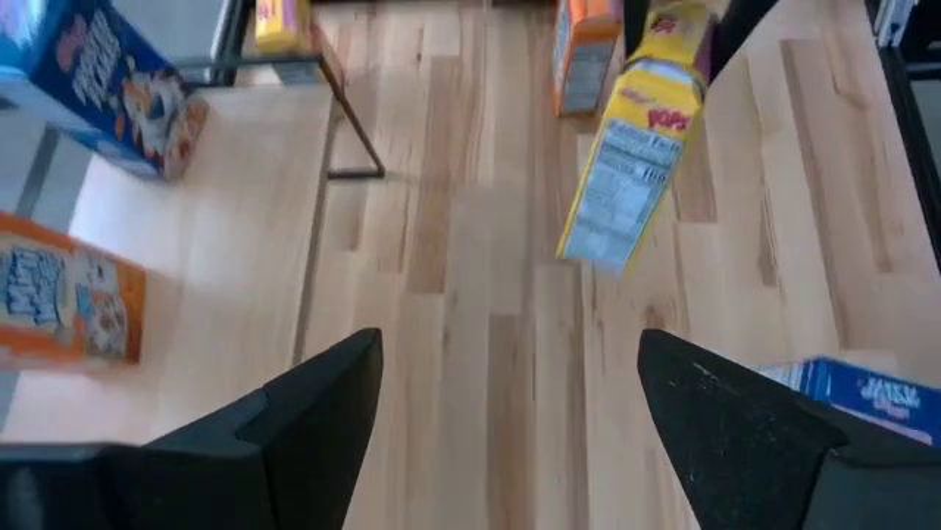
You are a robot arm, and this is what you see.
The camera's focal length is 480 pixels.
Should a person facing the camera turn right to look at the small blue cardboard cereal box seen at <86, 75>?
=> yes
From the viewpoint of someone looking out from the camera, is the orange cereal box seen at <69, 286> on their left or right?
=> left
